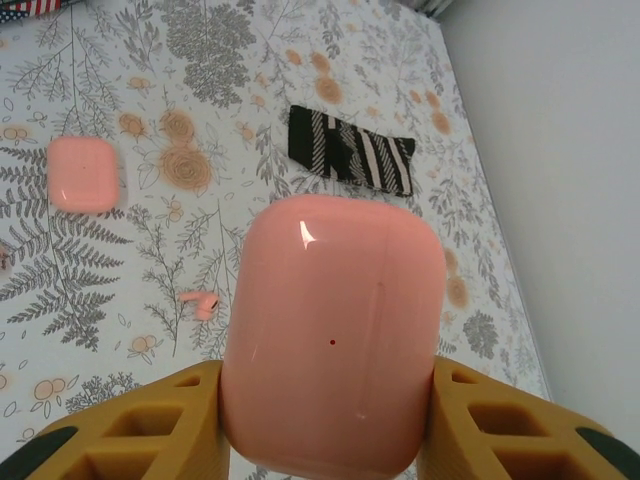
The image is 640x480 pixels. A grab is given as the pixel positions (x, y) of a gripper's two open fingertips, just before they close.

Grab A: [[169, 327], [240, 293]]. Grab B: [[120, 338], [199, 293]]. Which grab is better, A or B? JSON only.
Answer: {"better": "A", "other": "finger_hits_object"}

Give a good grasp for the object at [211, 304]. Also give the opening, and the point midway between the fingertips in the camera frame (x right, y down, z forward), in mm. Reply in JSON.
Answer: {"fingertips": [[165, 307], [235, 296]], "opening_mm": 56, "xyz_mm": [-94, 49, 313]}

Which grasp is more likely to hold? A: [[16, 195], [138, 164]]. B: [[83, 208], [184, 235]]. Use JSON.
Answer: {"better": "A", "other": "finger_hits_object"}

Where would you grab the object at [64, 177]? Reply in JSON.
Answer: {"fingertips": [[28, 176], [132, 182]]}

